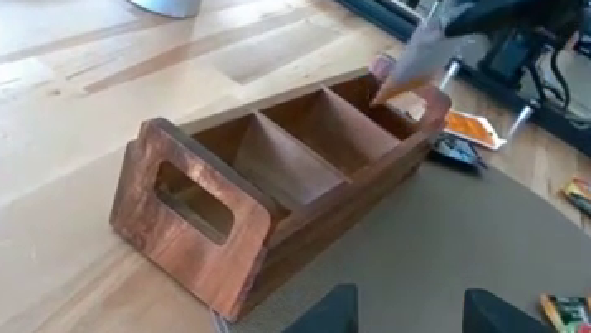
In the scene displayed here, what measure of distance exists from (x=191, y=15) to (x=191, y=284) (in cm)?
31.3

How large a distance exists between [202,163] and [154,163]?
0.024 meters

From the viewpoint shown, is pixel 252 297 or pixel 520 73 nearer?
pixel 252 297

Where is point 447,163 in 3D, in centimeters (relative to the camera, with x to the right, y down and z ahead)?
(13.6, -0.3, 46.8)

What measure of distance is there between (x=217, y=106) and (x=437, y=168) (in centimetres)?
18.9

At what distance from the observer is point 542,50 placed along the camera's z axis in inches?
25.42

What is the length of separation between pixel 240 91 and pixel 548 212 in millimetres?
294

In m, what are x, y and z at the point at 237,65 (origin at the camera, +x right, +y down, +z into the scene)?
(-0.045, -0.081, 0.459)

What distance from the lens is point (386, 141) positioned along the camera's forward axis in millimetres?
338

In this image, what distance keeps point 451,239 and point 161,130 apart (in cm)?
22.5

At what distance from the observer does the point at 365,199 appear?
1.053 ft

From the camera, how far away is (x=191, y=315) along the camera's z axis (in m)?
0.242

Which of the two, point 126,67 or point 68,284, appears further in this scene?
point 126,67

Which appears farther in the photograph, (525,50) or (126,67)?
(525,50)

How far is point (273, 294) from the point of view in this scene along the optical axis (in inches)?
10.57

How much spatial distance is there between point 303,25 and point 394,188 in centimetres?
26.9

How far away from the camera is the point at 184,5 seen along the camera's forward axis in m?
0.482

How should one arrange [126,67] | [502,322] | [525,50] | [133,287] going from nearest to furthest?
[502,322]
[133,287]
[126,67]
[525,50]

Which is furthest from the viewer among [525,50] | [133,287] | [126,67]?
[525,50]

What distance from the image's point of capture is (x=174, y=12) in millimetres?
479

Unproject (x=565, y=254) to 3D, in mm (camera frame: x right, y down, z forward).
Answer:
(226, 73, 419)

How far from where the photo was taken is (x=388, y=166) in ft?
1.037

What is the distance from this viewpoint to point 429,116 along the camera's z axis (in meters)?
0.378
